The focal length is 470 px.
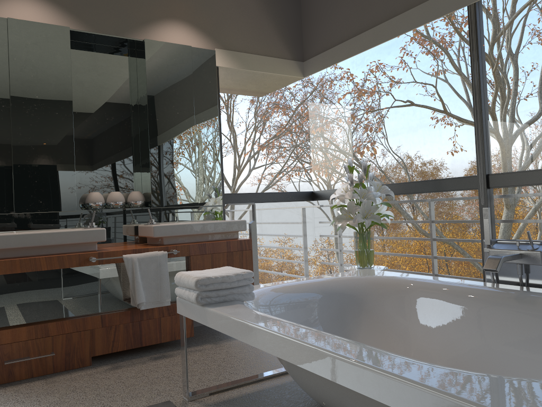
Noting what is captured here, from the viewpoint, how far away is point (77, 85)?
363 centimetres

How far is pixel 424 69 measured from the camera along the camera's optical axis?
5510mm

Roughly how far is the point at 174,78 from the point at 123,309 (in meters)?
1.86

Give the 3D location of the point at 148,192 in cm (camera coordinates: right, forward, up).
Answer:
(-96, 370, 5)

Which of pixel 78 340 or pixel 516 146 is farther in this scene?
pixel 516 146

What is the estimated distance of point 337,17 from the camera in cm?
412

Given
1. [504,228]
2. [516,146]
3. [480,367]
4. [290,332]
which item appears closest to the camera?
[290,332]

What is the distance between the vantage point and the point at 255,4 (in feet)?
14.1

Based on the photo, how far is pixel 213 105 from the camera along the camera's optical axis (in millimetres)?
3998

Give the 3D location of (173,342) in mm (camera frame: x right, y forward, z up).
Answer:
(-702, 3393, -1038)

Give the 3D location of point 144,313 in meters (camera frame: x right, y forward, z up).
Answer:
(-0.85, 3.14, -0.77)

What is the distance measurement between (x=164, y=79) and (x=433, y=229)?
484cm

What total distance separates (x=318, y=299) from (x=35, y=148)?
7.17 feet

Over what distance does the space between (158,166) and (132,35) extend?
1042mm

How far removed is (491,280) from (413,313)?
43 cm

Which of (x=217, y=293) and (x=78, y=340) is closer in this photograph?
(x=217, y=293)

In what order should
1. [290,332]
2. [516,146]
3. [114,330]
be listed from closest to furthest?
[290,332] < [114,330] < [516,146]

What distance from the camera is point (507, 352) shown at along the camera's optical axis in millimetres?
2021

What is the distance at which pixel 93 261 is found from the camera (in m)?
2.91

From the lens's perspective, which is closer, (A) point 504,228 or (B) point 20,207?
(B) point 20,207

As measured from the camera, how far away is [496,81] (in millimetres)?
12639

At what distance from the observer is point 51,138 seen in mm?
3294

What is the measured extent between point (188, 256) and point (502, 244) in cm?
204
